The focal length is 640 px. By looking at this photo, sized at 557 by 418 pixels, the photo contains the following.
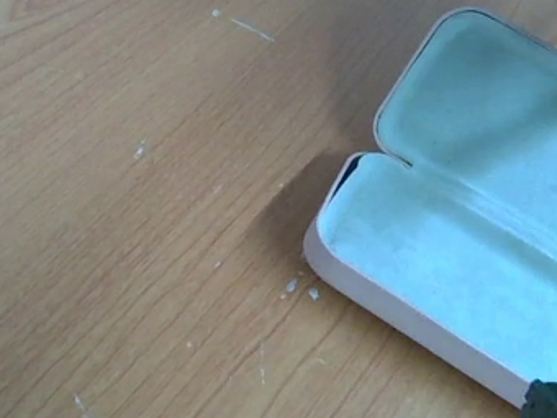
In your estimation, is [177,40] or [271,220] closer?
[271,220]

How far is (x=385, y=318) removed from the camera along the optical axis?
23.9 cm

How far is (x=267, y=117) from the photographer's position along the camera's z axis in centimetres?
28.7

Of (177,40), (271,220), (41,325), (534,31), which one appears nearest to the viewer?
(41,325)

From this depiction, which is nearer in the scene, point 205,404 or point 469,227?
point 205,404

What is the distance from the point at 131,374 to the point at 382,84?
185 millimetres

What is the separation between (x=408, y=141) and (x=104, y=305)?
0.14 m

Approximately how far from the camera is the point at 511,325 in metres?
0.26

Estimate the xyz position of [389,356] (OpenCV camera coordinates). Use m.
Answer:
(0.041, 0.055, 0.249)

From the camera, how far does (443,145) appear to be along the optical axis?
0.911 feet

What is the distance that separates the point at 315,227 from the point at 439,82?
8.3 centimetres

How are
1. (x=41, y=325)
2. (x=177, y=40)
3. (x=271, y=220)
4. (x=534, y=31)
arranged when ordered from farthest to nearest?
(x=534, y=31), (x=177, y=40), (x=271, y=220), (x=41, y=325)

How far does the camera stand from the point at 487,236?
0.918 feet

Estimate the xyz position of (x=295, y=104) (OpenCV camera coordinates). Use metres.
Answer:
(0.007, -0.048, 0.296)

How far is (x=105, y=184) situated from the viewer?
0.25 metres

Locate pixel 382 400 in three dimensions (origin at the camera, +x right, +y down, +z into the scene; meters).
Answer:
(0.037, 0.069, 0.239)

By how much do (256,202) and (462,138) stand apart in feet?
0.29

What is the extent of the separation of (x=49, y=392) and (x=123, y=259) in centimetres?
5.4

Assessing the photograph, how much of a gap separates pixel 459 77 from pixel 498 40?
20mm

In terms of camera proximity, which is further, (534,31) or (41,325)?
(534,31)

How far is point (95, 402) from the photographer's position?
8.17 inches

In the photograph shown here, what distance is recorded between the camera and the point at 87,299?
22.3 centimetres

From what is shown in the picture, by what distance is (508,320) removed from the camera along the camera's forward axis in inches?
10.41
